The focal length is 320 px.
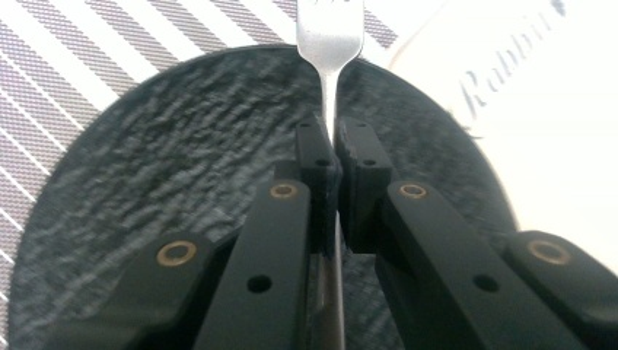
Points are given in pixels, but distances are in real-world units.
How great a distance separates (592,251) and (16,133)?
29.4 centimetres

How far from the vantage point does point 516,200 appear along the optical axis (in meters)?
0.162

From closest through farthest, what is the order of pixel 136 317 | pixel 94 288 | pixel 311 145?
pixel 136 317 → pixel 311 145 → pixel 94 288

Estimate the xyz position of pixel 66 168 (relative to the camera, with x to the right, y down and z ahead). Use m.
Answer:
(-0.099, -0.003, 0.128)

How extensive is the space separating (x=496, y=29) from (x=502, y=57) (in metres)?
0.016

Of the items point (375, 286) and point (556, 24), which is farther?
point (556, 24)

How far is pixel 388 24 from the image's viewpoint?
0.561ft

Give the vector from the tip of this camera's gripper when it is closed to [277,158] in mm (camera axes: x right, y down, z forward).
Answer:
(-19, -3, 35)

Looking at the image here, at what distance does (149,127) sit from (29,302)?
83 millimetres

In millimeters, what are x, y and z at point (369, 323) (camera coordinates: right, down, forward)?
(27, 66, 140)

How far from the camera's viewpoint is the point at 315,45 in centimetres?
12.5

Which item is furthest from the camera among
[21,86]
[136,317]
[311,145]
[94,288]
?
[21,86]

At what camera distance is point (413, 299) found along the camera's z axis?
0.067 m

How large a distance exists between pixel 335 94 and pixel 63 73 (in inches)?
5.44

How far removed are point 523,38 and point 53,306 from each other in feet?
0.849

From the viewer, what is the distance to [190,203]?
13.9cm

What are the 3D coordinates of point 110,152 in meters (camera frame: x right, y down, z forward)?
(-0.084, -0.010, 0.133)

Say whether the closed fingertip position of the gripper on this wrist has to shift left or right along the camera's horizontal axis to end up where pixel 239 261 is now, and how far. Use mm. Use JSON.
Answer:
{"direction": "left", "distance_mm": 18}

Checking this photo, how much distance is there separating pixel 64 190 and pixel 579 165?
0.806ft

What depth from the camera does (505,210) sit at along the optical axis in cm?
13.8

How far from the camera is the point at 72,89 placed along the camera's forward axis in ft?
0.512

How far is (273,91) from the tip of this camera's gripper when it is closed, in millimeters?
52

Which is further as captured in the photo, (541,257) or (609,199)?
(609,199)

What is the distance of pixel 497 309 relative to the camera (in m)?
0.049

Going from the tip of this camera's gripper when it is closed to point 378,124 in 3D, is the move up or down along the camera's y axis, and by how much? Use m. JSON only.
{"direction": "up", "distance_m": 0.018}

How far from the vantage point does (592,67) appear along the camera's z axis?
0.172 m

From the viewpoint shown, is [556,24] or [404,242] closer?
[404,242]
